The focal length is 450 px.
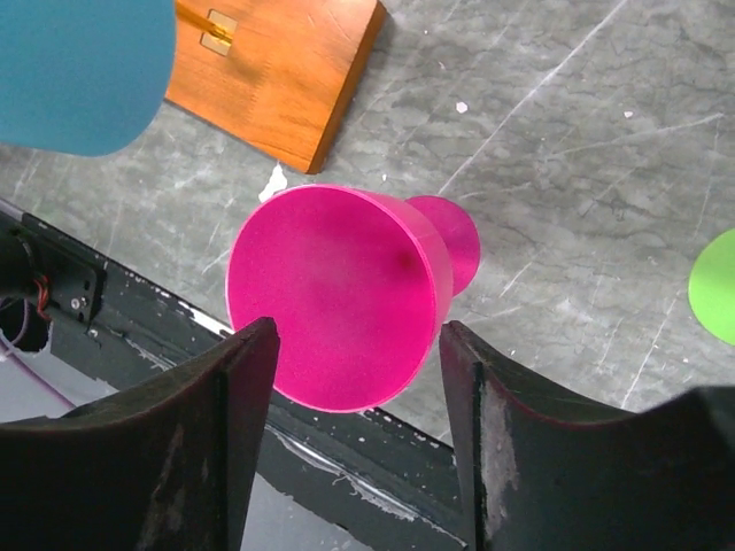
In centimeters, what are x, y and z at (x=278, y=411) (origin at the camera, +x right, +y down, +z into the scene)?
(-8.1, 11.6, 37.6)

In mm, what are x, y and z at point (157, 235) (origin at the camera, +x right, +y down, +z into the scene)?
(-190, -32, 392)

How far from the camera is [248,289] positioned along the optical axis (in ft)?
0.59

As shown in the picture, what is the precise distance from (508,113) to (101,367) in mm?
427

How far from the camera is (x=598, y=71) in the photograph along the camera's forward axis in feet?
0.86

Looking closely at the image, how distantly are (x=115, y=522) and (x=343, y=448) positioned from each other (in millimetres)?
318

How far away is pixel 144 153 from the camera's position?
38.3cm

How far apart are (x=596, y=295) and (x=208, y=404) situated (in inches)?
10.21

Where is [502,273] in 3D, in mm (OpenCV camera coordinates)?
(84, 1, 299)

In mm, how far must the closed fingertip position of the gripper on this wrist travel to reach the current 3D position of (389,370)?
36

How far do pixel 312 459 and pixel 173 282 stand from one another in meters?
0.19

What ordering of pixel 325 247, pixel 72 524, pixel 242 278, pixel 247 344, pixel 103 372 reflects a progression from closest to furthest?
pixel 72 524
pixel 247 344
pixel 242 278
pixel 325 247
pixel 103 372

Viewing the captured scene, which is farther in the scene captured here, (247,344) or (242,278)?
(242,278)

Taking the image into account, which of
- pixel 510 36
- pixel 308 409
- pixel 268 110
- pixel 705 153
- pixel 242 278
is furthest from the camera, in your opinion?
pixel 308 409

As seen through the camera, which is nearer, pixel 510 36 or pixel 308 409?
pixel 510 36

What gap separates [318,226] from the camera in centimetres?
19.8

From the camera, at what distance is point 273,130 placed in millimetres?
316

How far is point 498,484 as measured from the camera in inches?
3.11

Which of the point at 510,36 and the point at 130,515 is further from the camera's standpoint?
the point at 510,36

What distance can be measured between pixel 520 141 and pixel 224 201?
0.750 feet

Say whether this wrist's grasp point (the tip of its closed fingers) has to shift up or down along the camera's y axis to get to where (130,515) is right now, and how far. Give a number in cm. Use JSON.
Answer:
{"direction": "down", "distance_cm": 1.8}

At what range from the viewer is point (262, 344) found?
12.9cm

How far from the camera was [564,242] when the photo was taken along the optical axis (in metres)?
0.28

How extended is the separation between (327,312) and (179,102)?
0.761 ft

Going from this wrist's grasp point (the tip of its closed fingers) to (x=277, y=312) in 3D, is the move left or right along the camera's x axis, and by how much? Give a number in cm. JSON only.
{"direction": "left", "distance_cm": 3.9}

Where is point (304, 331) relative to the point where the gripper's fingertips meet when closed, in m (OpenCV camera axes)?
(-0.028, 0.009, 0.048)

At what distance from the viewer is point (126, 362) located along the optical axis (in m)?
0.42
